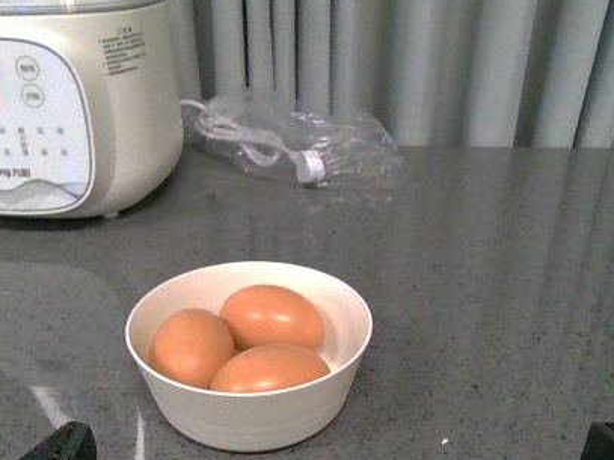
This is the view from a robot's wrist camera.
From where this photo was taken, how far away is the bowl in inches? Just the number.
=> 10.2
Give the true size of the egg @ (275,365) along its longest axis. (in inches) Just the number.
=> 1.9
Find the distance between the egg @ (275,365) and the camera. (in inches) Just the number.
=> 10.5
